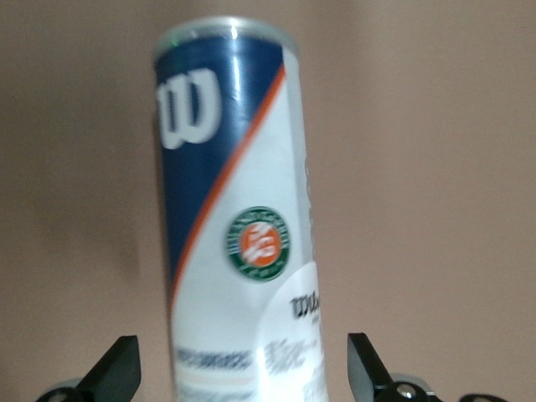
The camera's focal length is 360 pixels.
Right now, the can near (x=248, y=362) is 0.9 in from the gripper tips.
